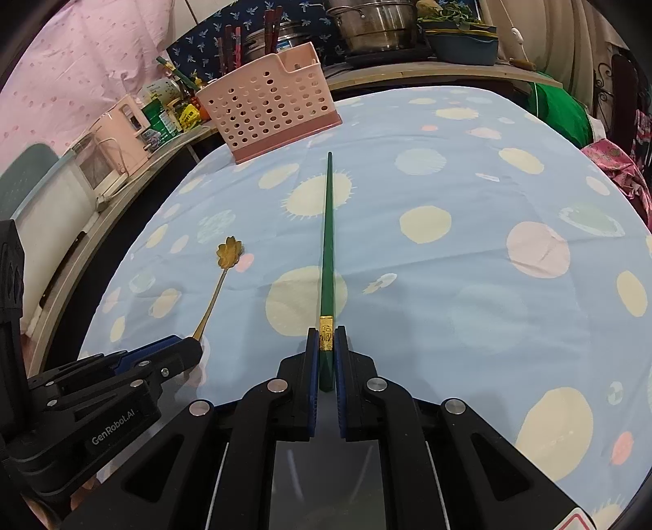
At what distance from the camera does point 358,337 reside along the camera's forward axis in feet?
0.42

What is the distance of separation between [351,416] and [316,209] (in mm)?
171

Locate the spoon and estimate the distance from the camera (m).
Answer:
(230, 252), 0.201 m

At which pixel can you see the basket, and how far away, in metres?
(268, 102), 0.297 metres

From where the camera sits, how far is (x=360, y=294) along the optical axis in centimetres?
14.3

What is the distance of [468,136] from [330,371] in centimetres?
26.3

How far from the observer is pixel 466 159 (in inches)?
7.36

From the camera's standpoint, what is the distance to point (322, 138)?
1.010 feet

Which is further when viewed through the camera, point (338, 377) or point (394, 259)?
point (394, 259)

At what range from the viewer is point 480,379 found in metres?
0.09

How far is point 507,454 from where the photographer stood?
0.04 m

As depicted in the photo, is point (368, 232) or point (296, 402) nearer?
point (296, 402)

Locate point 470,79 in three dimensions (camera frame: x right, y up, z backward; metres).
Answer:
(0.367, 0.499, -0.423)

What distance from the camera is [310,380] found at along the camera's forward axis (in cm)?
8.4

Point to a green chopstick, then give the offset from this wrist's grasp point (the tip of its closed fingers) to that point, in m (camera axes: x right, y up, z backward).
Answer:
(327, 241), offset (-0.002, 0.059, -0.044)

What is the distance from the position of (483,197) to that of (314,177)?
0.16 m

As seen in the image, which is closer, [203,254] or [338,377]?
[338,377]

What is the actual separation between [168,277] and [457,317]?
0.856 ft

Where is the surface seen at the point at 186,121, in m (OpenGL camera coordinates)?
(-0.583, 0.632, -0.784)

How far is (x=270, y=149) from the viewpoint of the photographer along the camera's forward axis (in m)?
0.35
